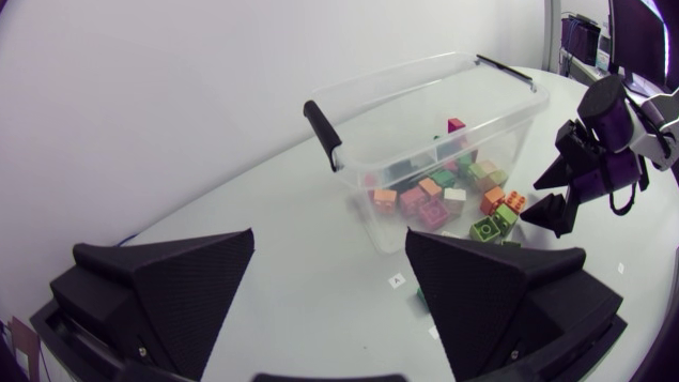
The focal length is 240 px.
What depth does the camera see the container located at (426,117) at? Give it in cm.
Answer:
roughly 36.6 cm
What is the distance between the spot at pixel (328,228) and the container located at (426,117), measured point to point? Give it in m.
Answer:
roughly 0.237 m
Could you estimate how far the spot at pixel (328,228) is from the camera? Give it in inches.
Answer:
roughly 14.4 in
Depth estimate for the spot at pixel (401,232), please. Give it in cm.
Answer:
roughly 27.8 cm
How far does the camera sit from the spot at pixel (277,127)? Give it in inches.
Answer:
roughly 19.9 in
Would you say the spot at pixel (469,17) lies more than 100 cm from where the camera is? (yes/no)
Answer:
no
